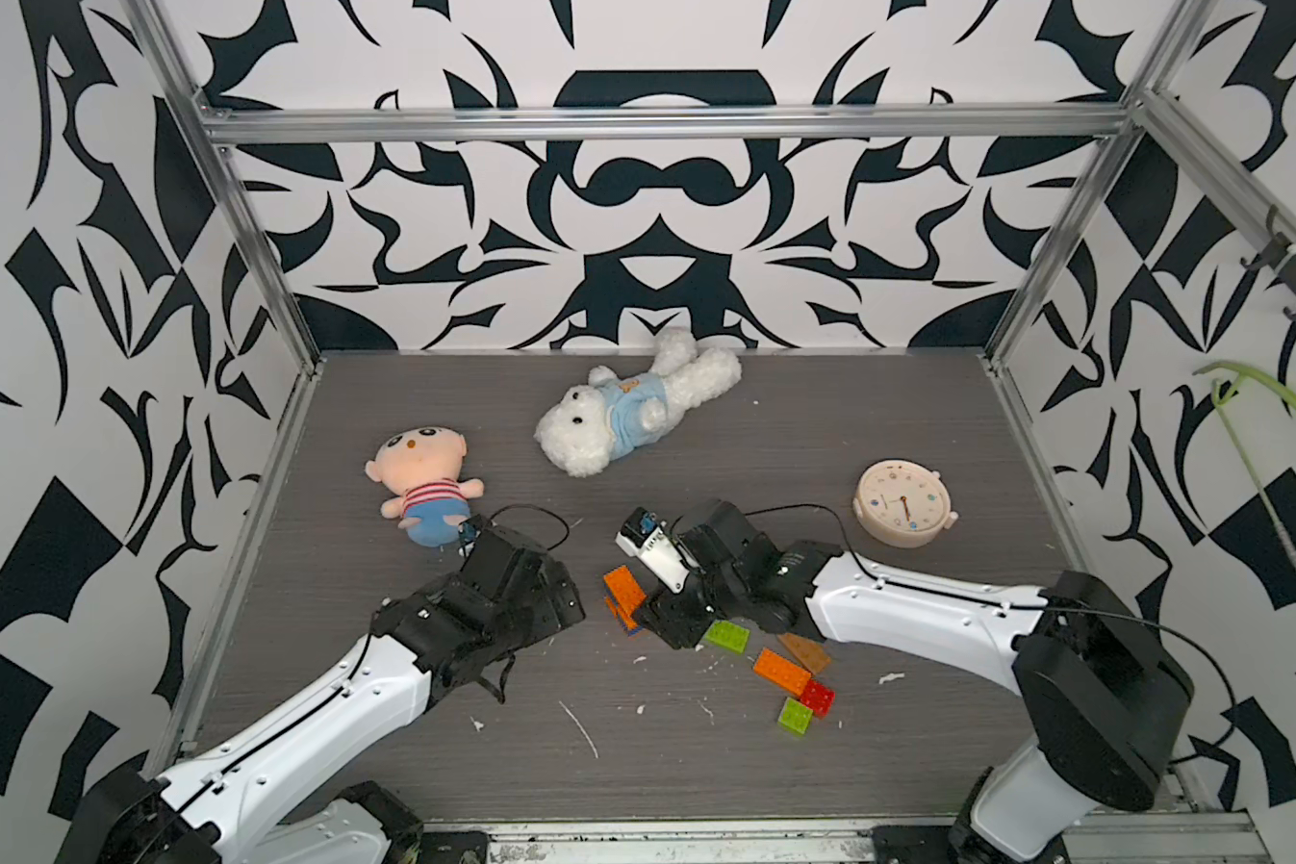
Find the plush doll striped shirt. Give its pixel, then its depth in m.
(424, 465), 0.982 m
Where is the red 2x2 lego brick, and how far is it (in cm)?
(820, 698), 85.1 cm
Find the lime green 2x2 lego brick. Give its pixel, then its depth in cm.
(796, 717), 83.8 cm
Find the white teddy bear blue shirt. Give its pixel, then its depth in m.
(590, 424), 1.026 m
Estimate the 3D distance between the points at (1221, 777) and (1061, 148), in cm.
80.4
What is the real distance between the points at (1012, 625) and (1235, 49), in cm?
74.8
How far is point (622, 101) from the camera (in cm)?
94.4
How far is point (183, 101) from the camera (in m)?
0.905
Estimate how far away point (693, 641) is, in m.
0.773
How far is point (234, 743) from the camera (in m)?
0.464
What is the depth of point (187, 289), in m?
0.954
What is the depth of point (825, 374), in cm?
123.1
